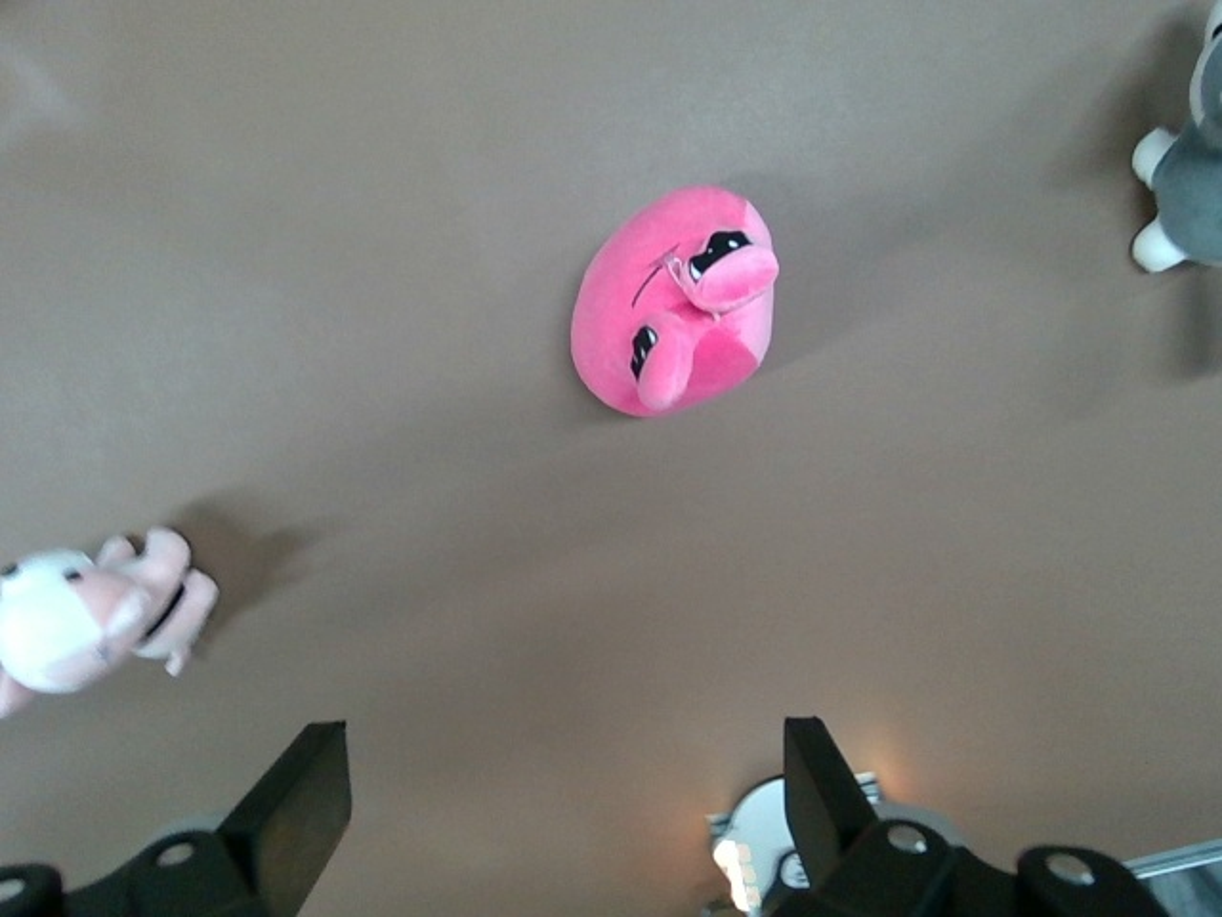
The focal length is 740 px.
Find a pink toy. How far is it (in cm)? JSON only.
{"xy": [673, 314], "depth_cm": 47.3}
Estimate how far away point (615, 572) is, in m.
0.726
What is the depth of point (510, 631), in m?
0.749
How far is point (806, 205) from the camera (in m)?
0.624
